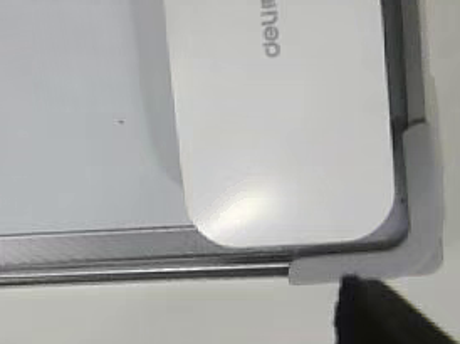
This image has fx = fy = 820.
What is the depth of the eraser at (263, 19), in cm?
24.0
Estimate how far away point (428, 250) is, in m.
0.265
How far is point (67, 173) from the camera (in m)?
0.293
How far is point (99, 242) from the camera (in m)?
0.292
